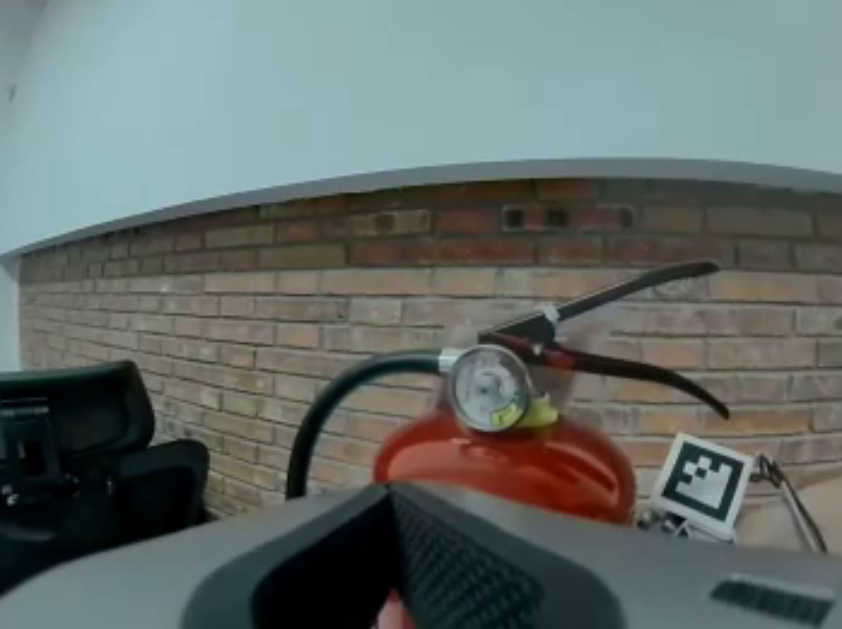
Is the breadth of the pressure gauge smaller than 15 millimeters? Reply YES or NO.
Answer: NO
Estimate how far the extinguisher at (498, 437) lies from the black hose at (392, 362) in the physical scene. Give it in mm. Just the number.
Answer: 72
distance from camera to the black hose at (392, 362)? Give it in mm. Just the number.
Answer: 199
